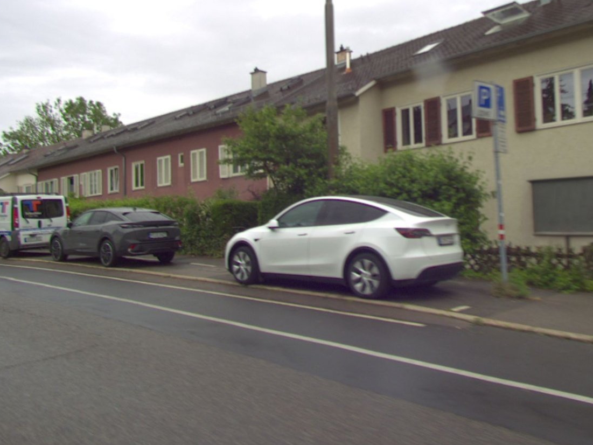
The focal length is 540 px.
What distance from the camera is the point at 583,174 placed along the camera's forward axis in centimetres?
1325

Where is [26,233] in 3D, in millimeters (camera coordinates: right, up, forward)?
(-8363, -325, 17446)

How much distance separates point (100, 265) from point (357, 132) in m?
8.56

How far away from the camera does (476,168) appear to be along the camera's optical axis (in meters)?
10.8

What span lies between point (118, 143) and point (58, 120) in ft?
122

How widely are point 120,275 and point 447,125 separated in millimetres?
10250

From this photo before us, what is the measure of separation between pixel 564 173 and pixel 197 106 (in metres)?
21.3

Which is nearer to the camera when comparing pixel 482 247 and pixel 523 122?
pixel 482 247

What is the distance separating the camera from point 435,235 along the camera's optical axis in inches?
315

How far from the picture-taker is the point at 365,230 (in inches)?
325

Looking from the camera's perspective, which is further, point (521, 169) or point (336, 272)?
point (521, 169)

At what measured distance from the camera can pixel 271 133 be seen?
13441mm

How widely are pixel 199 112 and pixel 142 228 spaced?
16.1 metres

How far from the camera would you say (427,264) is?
7.87 metres

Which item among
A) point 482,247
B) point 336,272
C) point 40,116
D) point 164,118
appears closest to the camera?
point 336,272

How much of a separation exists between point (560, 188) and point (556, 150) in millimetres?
983

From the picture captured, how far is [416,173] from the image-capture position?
36.7 ft

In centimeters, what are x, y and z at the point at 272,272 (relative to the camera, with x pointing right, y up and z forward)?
(-41, -88, 984)

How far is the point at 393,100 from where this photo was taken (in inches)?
694

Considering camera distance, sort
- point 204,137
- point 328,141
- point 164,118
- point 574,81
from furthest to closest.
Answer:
point 164,118, point 204,137, point 574,81, point 328,141

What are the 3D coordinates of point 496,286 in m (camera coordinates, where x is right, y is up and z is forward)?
(3.34, -1.03, 8.74)

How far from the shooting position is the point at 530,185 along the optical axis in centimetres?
1427

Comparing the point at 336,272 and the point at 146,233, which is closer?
the point at 336,272
